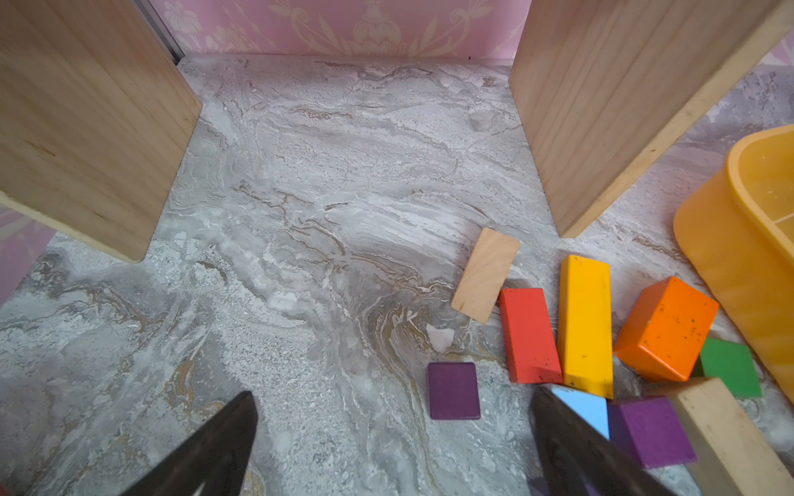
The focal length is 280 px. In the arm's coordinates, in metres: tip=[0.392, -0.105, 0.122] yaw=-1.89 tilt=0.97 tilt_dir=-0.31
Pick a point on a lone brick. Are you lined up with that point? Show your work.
Lone brick: at (453, 389)
Where the gripper would land if lowered straight down: (397, 402)
Gap right in the picture ≈ 0.034 m
Gap up in the picture ≈ 0.007 m
Picture right, in the arm's axes = (cos(yaw), sin(yaw)) = (cos(-1.89), sin(-1.89)) = (-0.314, -0.949)
Picture up, in the arm's axes = (-sin(yaw), cos(yaw)) = (0.949, -0.314)
Move = gap right × picture right + gap up × picture up = 0.034 × (-0.314, -0.949) + 0.007 × (0.949, -0.314) = (-0.004, -0.034) m
Goal = tip + move = (0.392, -0.105) + (-0.004, -0.034) = (0.388, -0.139) m
Distance to move = √((-0.004)² + (-0.034)²) = 0.034 m
Lined up (within 0.02 m)? 0.034 ≥ 0.02, so no
